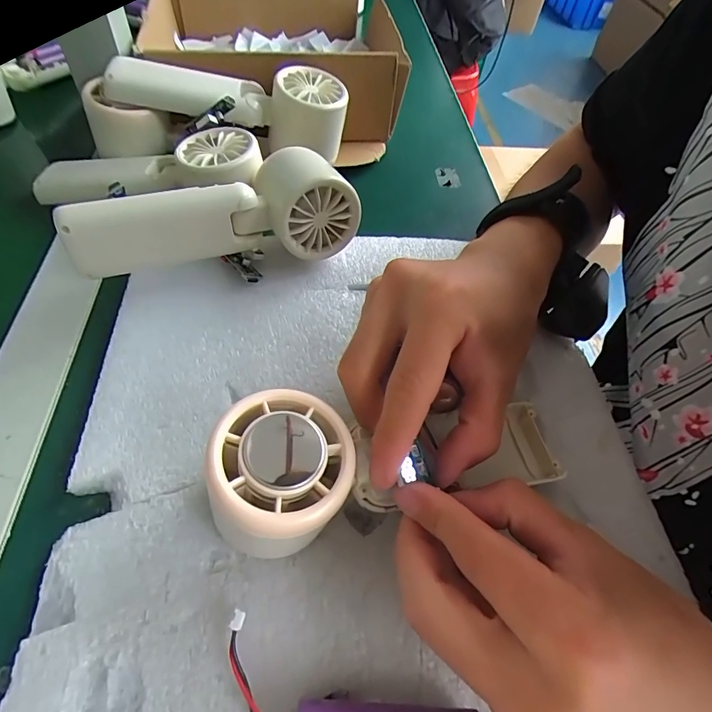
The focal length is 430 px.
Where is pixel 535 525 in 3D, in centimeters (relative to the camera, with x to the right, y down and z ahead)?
(6.5, 6.1, 15.7)

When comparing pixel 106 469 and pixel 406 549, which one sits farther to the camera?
pixel 106 469

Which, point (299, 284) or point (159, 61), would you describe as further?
point (159, 61)

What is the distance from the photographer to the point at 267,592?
18.2 centimetres

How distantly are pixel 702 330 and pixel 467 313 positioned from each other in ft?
0.435

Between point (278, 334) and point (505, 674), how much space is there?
0.192 metres

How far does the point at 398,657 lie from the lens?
174mm

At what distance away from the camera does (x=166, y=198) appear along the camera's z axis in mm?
242

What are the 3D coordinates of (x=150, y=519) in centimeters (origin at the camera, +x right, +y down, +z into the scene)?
(-9.1, 7.2, 19.2)

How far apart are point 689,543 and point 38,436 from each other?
340 millimetres

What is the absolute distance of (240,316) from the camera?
26.2 centimetres

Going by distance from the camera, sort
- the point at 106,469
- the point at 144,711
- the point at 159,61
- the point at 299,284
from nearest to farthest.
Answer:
the point at 144,711 < the point at 106,469 < the point at 299,284 < the point at 159,61

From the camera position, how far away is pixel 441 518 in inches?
6.27

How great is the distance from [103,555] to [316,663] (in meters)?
0.099

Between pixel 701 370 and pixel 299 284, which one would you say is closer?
pixel 701 370

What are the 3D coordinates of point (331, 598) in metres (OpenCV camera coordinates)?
(-0.010, 0.103, 0.183)

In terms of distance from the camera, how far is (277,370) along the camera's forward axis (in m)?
0.244

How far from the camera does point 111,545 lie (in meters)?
0.185

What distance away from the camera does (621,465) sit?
0.233 m

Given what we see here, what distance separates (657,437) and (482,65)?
1354mm

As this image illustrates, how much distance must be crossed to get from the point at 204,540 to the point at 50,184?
271mm

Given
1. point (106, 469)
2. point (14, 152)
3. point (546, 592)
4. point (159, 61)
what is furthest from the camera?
point (14, 152)

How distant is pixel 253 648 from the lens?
0.170 meters
